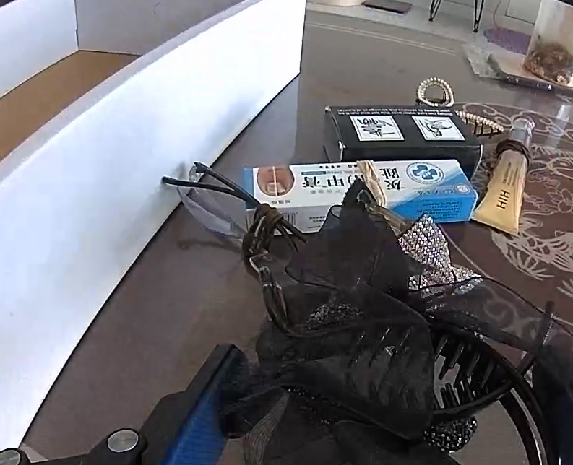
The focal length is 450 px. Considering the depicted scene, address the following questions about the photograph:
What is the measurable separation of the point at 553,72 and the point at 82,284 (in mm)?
541

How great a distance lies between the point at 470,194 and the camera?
0.259m

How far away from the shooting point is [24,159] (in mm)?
152

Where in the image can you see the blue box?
[441, 206]

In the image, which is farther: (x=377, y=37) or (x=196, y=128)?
(x=377, y=37)

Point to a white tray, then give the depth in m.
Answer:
(108,180), 0.210 m

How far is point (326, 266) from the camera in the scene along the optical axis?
13.5 centimetres

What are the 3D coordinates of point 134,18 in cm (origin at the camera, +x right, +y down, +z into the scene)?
(-18.6, -23.9, 44.8)

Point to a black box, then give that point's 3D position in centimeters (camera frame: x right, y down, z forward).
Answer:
(404, 141), at (7.8, -6.2, 28.6)

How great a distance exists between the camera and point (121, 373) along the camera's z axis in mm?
201

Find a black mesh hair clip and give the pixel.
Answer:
(354, 383)

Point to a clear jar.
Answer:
(563, 36)

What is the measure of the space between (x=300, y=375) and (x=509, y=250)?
20.7cm

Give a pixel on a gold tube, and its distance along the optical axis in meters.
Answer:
[505, 195], 0.284 meters

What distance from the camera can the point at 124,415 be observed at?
18.5cm

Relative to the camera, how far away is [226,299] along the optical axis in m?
0.235

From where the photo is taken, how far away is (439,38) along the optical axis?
565mm

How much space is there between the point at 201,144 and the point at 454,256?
0.180 m

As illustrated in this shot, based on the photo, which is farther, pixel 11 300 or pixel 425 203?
pixel 425 203

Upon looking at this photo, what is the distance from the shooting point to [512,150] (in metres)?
0.312

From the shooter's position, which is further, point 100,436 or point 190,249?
point 190,249

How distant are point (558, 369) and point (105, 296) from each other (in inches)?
8.60

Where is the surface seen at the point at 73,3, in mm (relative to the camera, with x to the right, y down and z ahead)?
(-282, -276, 458)
